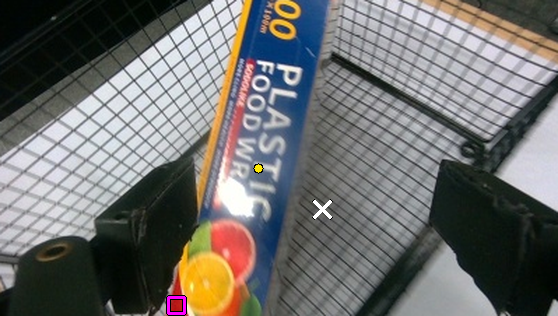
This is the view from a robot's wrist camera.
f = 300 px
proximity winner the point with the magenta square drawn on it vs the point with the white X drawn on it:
point with the magenta square drawn on it
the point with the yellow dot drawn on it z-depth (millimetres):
158
